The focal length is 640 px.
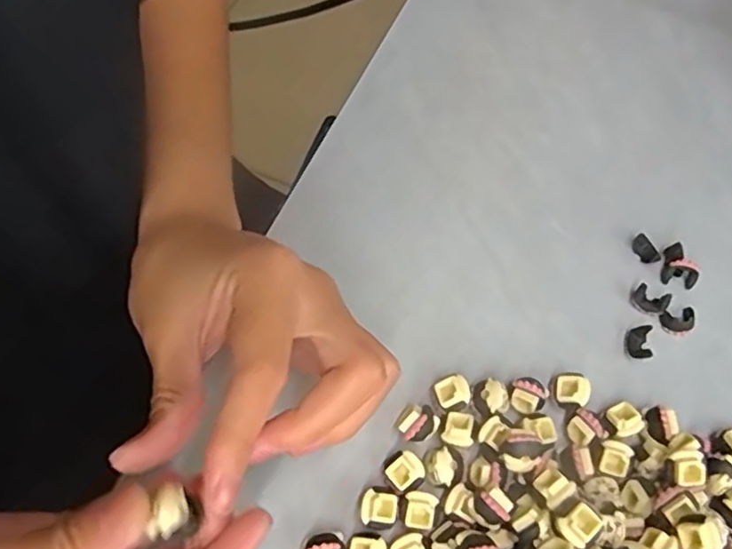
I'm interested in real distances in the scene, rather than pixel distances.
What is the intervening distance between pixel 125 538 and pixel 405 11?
12.23 inches

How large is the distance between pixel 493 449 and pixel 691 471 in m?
0.078

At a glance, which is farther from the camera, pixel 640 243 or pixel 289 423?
pixel 640 243

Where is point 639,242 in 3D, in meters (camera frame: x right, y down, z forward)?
(0.134, -0.015, 0.305)

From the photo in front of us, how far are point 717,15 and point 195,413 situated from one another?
1.206ft

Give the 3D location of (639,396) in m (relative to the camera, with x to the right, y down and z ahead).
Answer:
(0.123, 0.055, 0.275)

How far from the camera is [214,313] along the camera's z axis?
0.746 ft

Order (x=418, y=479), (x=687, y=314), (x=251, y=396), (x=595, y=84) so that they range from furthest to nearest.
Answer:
1. (x=595, y=84)
2. (x=687, y=314)
3. (x=418, y=479)
4. (x=251, y=396)

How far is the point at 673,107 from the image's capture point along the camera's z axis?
34.7 cm

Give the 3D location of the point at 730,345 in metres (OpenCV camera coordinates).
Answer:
(0.171, 0.033, 0.285)

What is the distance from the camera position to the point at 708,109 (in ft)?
1.134

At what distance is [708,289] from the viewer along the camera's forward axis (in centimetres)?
29.6

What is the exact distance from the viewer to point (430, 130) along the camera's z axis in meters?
0.341

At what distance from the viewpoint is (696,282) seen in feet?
0.972

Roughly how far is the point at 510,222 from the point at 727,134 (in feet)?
0.442

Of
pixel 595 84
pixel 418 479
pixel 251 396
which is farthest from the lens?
pixel 595 84

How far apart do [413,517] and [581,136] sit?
0.692 ft

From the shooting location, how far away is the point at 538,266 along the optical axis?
0.305 m

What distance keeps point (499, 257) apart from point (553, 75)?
0.384ft

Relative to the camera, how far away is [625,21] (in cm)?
37.1

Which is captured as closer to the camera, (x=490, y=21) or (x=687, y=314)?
(x=687, y=314)

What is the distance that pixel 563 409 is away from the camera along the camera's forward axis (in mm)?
269

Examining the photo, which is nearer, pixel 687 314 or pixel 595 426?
pixel 595 426
